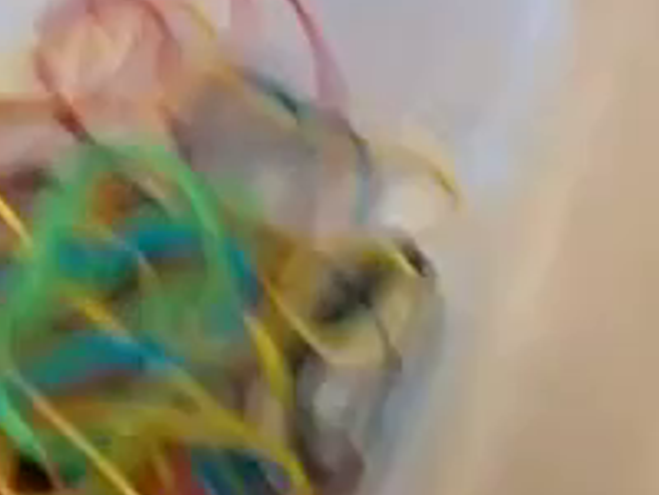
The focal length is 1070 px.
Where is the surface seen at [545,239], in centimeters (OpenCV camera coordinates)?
(4.9, -0.1, 24.9)

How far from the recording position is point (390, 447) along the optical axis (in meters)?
0.240

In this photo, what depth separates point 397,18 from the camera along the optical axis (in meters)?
0.264

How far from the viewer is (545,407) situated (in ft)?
0.785

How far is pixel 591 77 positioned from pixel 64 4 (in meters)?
0.127

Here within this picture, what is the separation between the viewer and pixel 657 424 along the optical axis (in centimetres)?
23.7

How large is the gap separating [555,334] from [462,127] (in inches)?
2.09

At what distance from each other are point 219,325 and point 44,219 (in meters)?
0.043

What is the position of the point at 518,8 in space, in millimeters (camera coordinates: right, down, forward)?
(45, -56, 262)

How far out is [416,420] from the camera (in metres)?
0.241

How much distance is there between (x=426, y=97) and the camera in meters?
0.258

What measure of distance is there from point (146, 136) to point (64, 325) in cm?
5.4

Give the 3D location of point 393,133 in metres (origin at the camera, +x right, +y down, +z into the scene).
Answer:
(0.015, -0.026, 0.256)

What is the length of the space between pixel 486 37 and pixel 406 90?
23mm

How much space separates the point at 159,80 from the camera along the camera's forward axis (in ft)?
0.819

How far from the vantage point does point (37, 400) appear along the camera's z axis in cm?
20.3

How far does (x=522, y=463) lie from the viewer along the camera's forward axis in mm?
237
